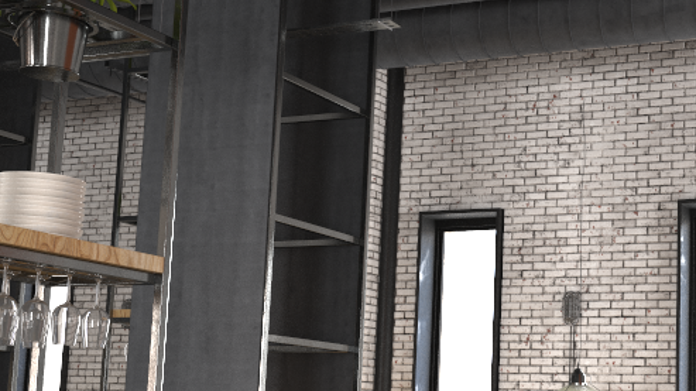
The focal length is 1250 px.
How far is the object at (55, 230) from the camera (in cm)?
454.7
